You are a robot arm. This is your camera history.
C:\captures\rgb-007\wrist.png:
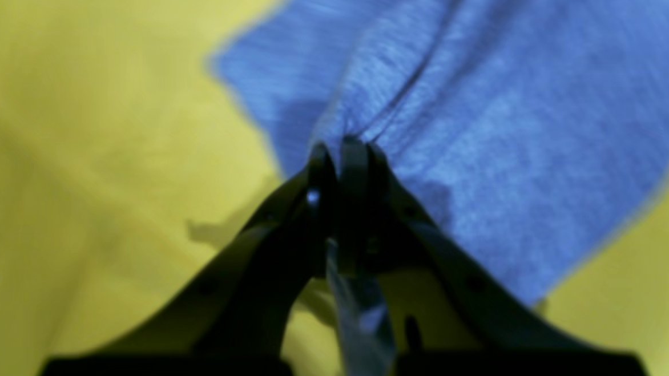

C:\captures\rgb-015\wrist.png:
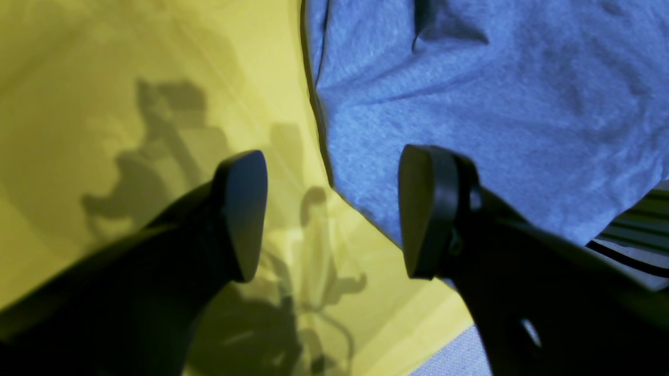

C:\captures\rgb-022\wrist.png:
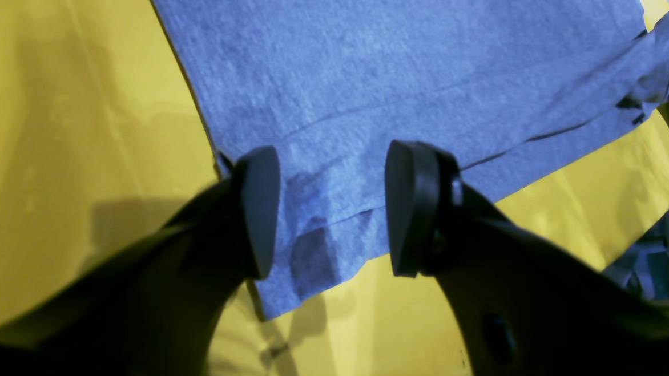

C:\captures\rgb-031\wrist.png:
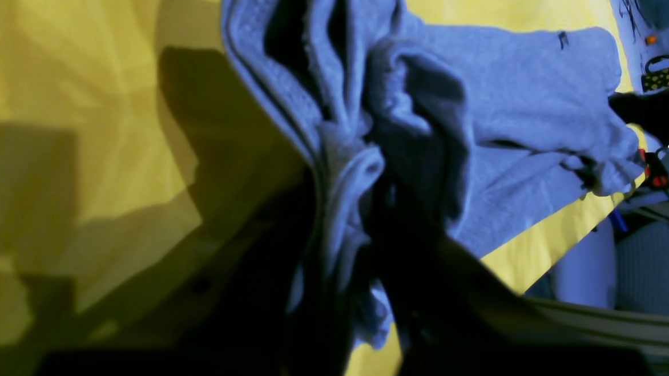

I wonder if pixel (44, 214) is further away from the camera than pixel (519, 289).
no
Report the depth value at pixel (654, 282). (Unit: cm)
107.9 centimetres
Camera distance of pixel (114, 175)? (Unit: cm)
11.6 centimetres
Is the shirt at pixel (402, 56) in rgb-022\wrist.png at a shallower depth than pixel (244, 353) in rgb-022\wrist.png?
no
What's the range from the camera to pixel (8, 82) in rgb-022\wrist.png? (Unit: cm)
17.5 centimetres
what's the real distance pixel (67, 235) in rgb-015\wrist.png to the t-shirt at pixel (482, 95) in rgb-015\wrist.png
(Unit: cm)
37.0 centimetres
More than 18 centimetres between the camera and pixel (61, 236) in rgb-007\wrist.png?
yes
